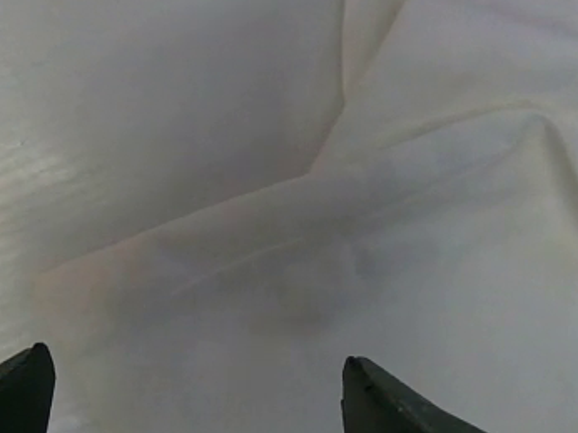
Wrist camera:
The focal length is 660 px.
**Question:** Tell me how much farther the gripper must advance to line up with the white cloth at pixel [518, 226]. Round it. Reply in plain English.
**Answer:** The axial distance from the jaws to the white cloth at pixel [518, 226] is 7 cm.

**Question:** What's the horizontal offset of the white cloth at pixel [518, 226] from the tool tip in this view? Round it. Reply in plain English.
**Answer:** Measured left/right from the fingertips, the white cloth at pixel [518, 226] sits 10 cm right.

